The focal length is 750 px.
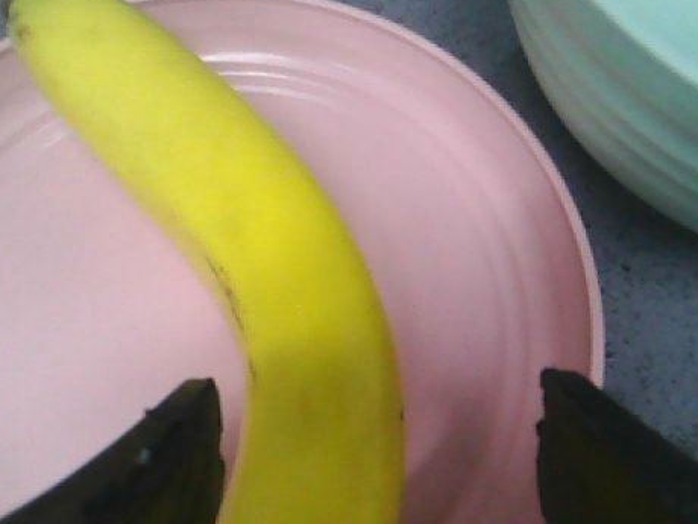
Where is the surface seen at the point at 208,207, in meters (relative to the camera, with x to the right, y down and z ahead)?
(-0.033, -0.013, 0.177)

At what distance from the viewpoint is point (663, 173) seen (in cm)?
15.8

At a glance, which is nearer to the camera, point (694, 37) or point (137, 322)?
point (137, 322)

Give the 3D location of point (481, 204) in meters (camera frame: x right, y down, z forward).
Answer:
(0.038, -0.017, 0.212)

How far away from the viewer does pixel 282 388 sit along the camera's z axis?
0.524 ft

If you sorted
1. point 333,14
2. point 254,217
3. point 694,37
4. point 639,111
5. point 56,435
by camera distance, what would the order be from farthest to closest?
1. point 694,37
2. point 333,14
3. point 56,435
4. point 254,217
5. point 639,111

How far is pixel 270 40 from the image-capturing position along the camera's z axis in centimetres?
22.7

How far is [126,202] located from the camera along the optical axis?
0.22 meters

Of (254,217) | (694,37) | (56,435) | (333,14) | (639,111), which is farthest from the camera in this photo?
(694,37)

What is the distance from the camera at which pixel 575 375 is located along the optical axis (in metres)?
0.12

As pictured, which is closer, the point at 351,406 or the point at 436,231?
the point at 351,406

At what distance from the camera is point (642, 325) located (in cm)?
20.9

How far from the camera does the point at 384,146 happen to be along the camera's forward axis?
0.22m

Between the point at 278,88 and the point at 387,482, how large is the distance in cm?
12.5

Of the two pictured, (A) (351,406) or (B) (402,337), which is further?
(B) (402,337)

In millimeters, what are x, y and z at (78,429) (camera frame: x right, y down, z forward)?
(-69, 42, 196)

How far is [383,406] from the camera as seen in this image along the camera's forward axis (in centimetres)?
16.2

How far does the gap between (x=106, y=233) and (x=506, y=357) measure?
0.387ft

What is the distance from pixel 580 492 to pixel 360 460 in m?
0.06

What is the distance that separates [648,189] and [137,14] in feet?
0.46

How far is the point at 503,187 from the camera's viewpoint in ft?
0.69

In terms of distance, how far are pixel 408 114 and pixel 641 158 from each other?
0.262 ft

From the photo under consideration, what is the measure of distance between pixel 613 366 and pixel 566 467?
0.11 metres
